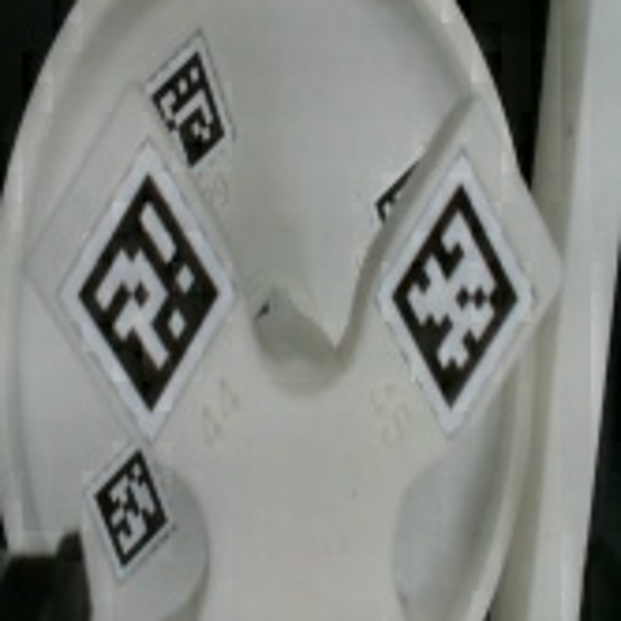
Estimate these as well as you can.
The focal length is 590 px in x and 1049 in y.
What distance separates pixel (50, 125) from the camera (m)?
It's 0.204 m away.

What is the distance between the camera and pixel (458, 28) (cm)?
Its depth is about 21.6 cm.

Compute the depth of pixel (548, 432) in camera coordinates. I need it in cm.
About 22.3 cm from the camera.

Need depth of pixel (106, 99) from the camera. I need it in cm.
Around 21.3 cm.

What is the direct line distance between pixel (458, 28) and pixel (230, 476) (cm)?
About 14.0 cm.

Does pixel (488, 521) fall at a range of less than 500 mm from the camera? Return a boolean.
true

